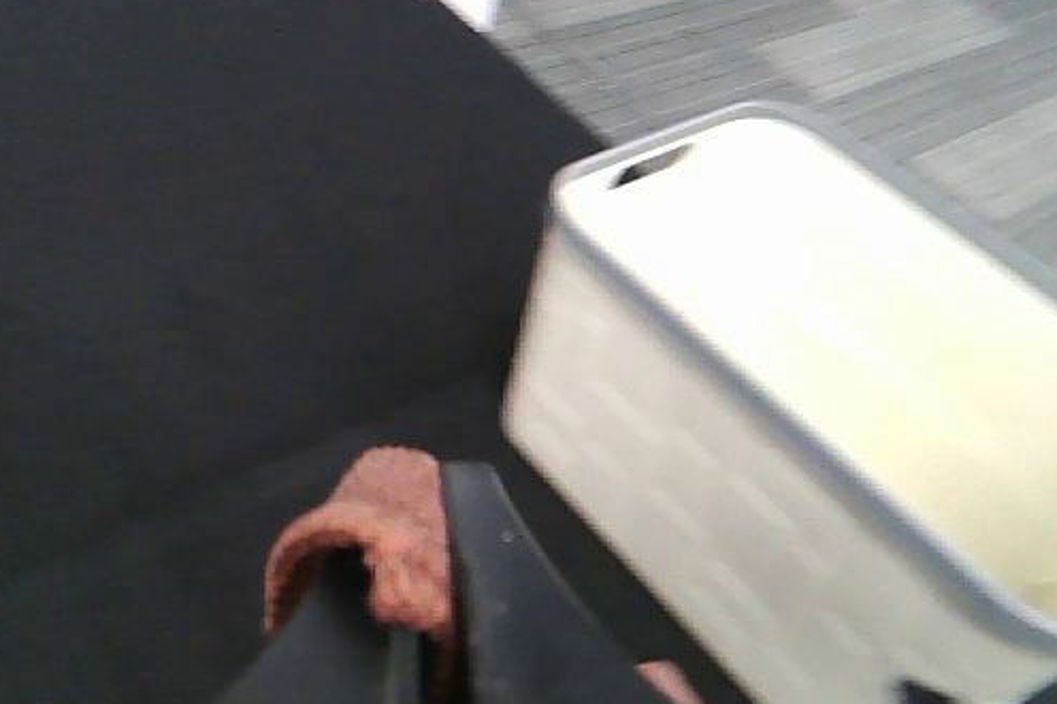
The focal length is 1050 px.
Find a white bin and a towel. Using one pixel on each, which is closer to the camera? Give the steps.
White bin: pixel (749, 442), depth ≈ 55.7 cm
Towel: pixel (373, 538), depth ≈ 9.6 cm
Depths: 9.6 < 55.7
Answer: towel
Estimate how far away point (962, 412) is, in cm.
70.8
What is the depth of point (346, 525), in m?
0.100
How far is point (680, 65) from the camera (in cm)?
263.2
